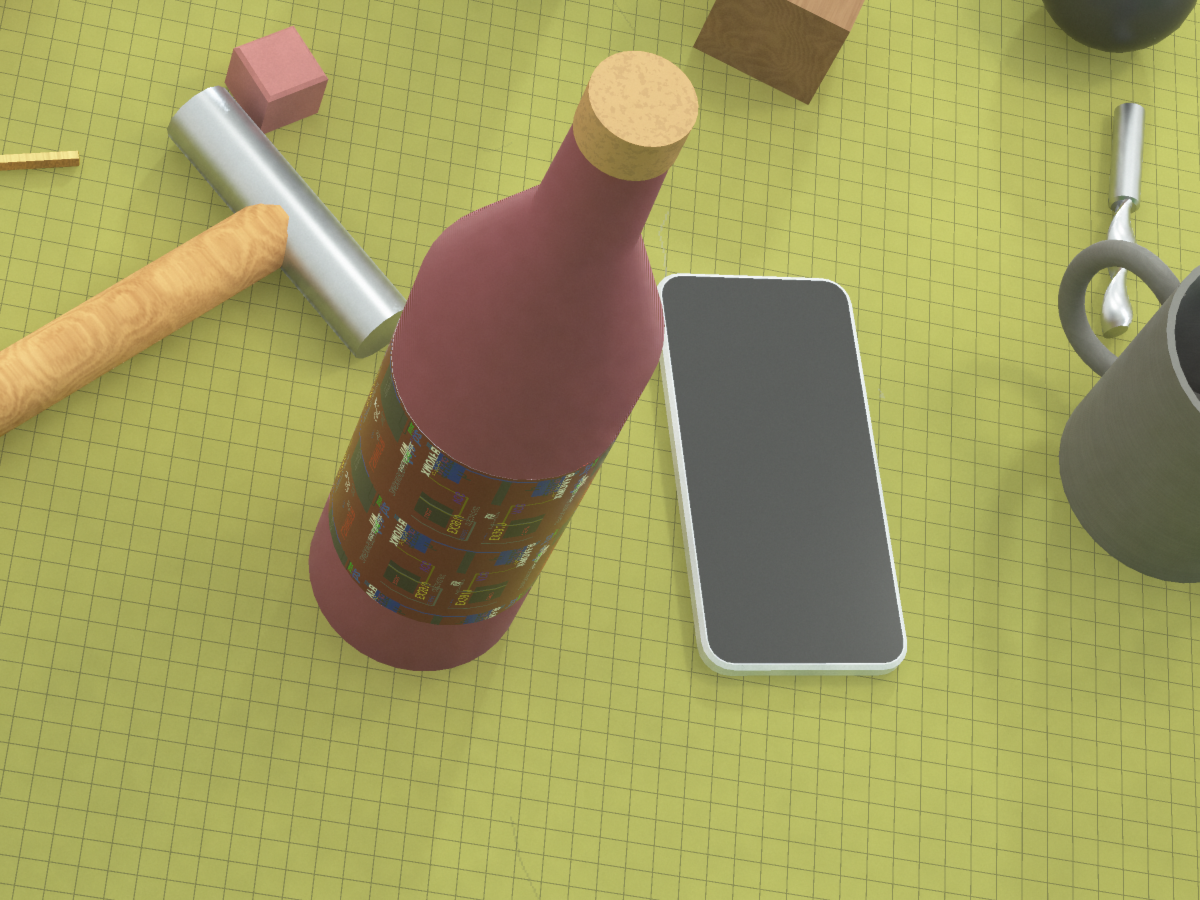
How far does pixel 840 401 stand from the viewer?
1.119 metres

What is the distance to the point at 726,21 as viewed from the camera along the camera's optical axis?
3.828ft

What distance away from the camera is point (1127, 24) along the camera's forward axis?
1196mm

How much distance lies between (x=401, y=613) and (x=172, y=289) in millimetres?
147

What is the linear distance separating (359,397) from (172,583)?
101 millimetres

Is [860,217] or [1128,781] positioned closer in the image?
[1128,781]

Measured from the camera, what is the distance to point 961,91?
1.211 m

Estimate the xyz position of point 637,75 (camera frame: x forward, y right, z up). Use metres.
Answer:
(0.797, 0.010, 0.099)

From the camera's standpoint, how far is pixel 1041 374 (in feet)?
3.800

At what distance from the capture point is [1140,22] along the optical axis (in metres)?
1.195

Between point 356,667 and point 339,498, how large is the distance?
71 millimetres

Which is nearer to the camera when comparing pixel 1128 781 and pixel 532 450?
pixel 532 450

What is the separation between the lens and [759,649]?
1.064 meters

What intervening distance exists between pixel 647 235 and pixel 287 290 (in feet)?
0.467

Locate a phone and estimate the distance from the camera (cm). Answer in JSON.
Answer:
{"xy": [778, 478], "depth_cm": 109.7}

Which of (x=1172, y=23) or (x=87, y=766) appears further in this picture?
(x=1172, y=23)

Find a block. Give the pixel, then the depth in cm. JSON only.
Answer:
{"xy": [276, 79], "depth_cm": 109.9}

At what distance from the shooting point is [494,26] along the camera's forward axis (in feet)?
3.828

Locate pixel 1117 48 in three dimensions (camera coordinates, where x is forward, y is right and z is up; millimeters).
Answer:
(1211, 208, 161)
